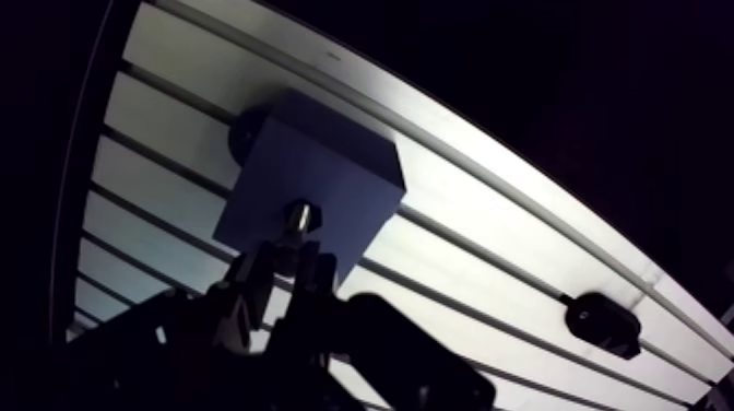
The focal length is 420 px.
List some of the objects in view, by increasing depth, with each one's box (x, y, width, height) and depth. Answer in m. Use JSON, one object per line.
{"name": "blue box", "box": [214, 91, 191, 191], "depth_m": 0.190}
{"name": "black round object", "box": [228, 106, 43, 60], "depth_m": 0.247}

